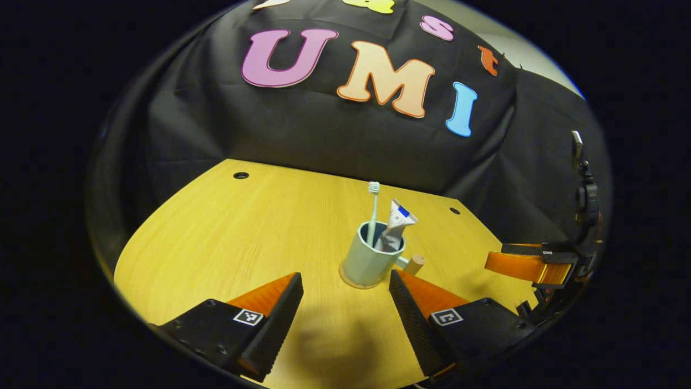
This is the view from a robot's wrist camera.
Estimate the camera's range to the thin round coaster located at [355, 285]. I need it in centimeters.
Estimated at 25.9 centimeters.
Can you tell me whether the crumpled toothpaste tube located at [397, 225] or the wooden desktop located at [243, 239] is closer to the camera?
That would be the crumpled toothpaste tube.
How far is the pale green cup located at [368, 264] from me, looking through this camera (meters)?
It's 0.231 meters away.
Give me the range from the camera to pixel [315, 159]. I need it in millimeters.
Approximately 639 millimeters.
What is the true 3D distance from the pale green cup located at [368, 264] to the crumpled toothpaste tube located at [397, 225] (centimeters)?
Close to 8.0 centimeters.
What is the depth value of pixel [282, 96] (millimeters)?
Around 477 millimeters.
